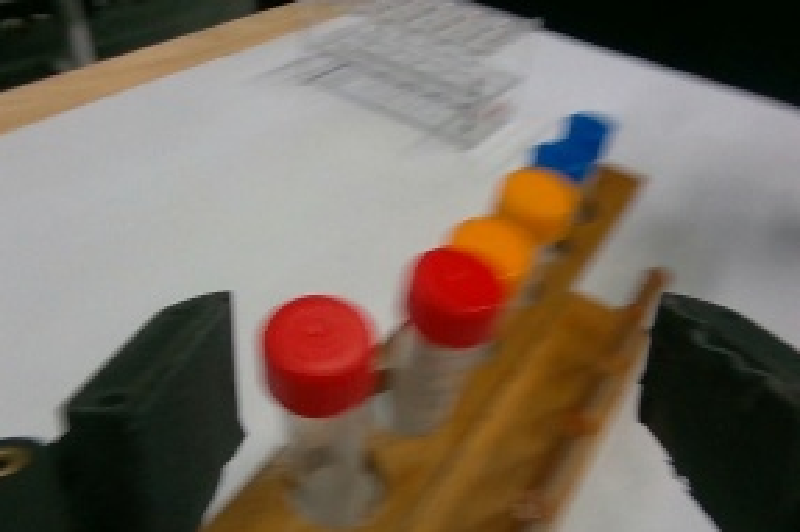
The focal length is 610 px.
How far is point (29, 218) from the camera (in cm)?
33.3
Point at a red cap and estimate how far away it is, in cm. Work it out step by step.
Location: (455, 291)
Endpoints: (438, 344), (468, 254)
Size in pixels = √((468 - 438)² + (344 - 254)²) = 95 px
Physical size ≈ 2.0 cm
Distance = focal length · physical size / size in pixels = 610 · 2.0 / 95 = 12.8 cm
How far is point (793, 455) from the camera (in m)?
0.07
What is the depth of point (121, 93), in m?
0.45
